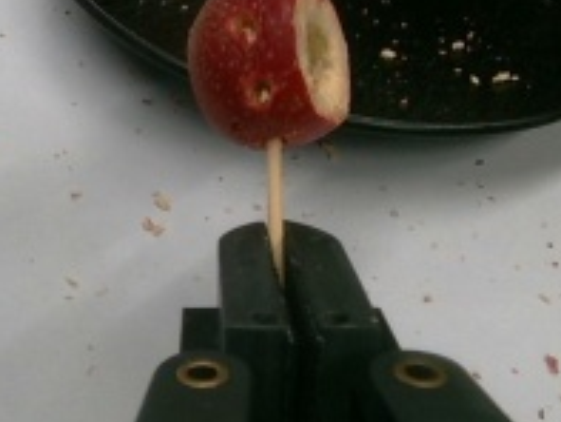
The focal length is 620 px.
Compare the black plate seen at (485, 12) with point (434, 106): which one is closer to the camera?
Point (434, 106).
